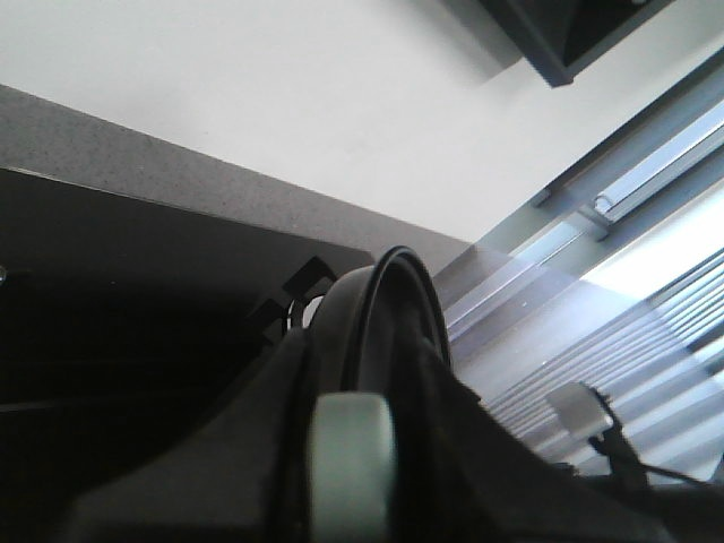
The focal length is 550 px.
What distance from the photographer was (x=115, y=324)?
1.226 feet

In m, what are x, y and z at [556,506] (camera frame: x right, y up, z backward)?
(0.022, -0.029, -0.063)

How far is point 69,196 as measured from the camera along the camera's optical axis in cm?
42.5

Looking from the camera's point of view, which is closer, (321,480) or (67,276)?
(321,480)

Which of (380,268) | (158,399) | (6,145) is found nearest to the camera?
(380,268)

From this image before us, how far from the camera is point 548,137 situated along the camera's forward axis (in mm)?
911

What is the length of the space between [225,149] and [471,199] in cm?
50.0

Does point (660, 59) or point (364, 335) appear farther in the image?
point (660, 59)

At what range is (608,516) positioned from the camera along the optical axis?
62mm

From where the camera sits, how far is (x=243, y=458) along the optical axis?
7.0 centimetres

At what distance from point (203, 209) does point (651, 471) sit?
0.431 meters

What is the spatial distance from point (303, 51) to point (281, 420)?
515 mm

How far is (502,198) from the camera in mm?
1031

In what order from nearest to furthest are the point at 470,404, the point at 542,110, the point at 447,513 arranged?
the point at 447,513 → the point at 470,404 → the point at 542,110

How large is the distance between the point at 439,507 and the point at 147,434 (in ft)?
1.037

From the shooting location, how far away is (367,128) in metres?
0.690

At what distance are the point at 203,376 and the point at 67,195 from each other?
17.3 cm

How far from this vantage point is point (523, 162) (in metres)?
0.947

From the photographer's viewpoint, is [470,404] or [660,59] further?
[660,59]

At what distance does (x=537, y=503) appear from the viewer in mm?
63

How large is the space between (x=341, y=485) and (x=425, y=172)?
2.555ft

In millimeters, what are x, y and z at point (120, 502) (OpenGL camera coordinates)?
(-25, -27, -59)

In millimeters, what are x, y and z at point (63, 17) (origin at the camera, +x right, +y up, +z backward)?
(-227, 174, -425)
